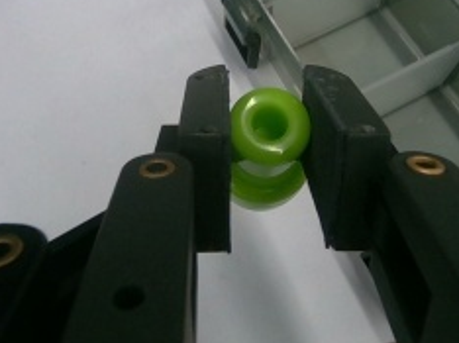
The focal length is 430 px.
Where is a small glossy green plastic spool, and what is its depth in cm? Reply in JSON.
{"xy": [271, 120], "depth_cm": 10.0}
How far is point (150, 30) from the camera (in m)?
0.217
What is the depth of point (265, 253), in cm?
17.0
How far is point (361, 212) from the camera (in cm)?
8.1
